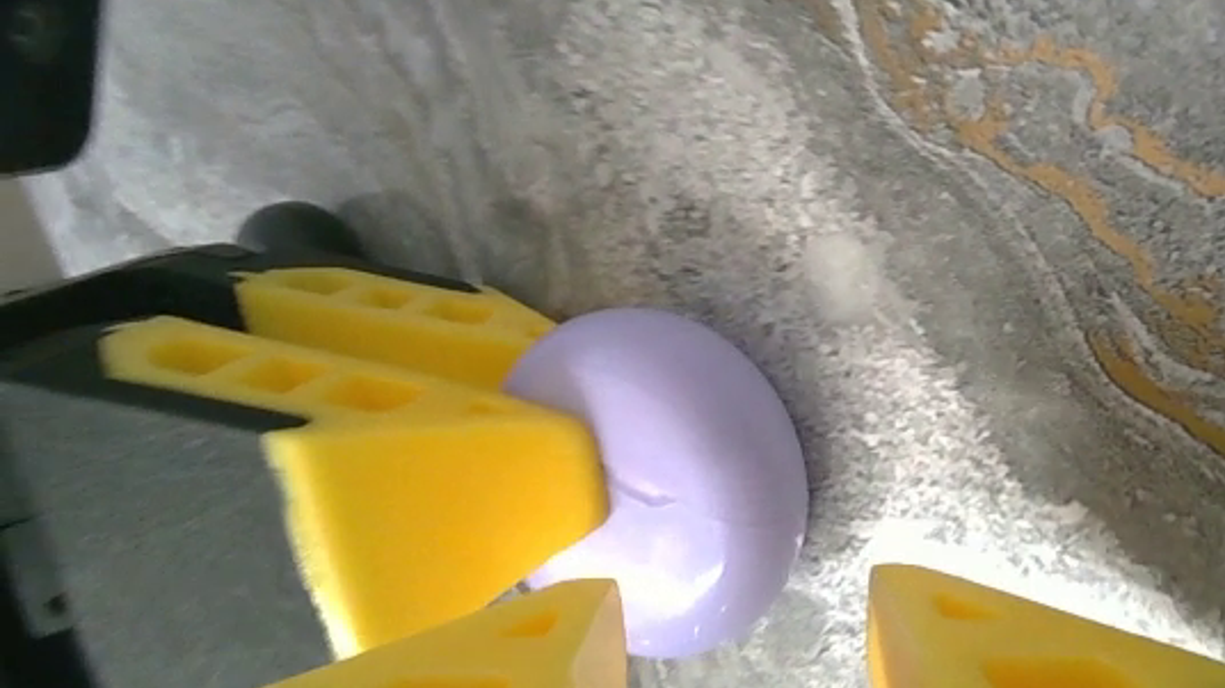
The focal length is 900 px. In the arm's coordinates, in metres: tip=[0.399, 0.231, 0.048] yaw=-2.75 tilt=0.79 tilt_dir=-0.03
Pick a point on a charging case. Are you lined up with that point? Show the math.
Charging case: pixel (689, 465)
Spot straight below the gripper: (903, 516)
Offset right in the picture ≈ -0.021 m
Offset up in the picture ≈ 0.007 m
Picture right, in the arm's axes = (cos(yaw), sin(yaw)) = (cos(-2.75), sin(-2.75)) = (-0.924, -0.382)
Picture up, in the arm's axes = (-sin(yaw), cos(yaw)) = (0.382, -0.924)
Move = offset right * picture right + offset up * picture up = -0.021 * (-0.924, -0.382) + 0.007 * (0.382, -0.924) = (0.022, 0.002) m
New position = tip + move = (0.399, 0.231) + (0.022, 0.002) = (0.421, 0.233) m
Length of the move = sqrt(0.022^2 + 0.002^2) = 0.022 m
Lined up (within 0.02 m)? 0.022 >= 0.02, so no
